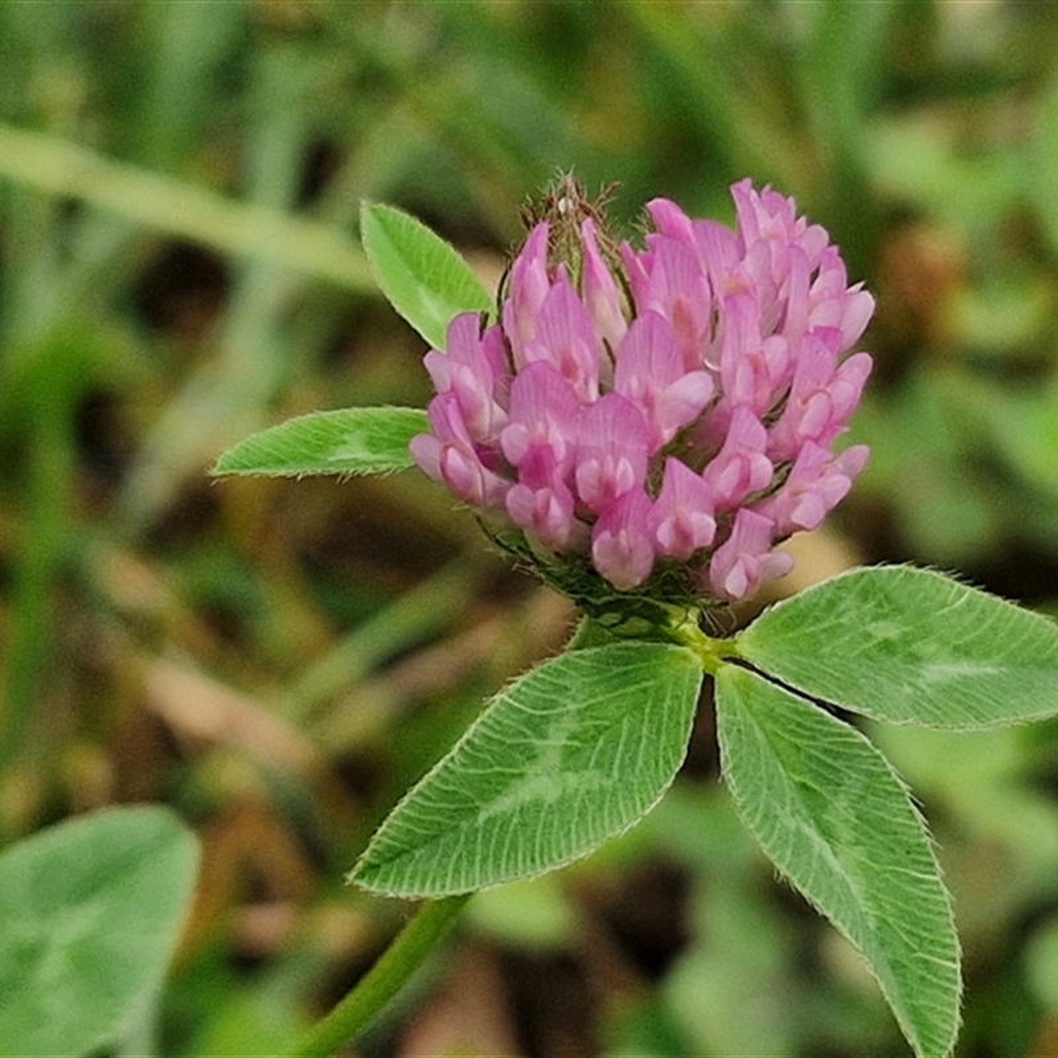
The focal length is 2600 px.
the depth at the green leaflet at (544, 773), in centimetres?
15.0 centimetres.
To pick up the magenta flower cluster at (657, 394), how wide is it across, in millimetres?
27 millimetres.
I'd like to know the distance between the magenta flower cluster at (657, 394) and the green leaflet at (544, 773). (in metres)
0.023 metres.
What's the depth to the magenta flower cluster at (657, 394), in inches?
5.9 inches.
